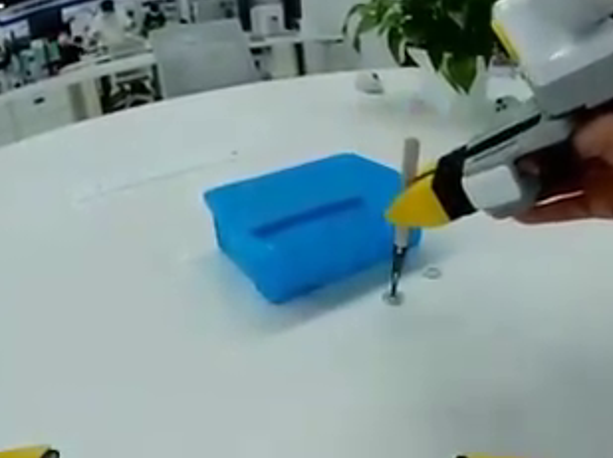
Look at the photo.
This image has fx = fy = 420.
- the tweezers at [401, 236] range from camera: 0.273 metres
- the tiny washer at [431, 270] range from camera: 0.337 metres
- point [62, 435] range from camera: 0.201 metres
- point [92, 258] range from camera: 0.373 metres
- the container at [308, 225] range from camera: 0.400 metres
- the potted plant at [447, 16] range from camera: 0.634 metres
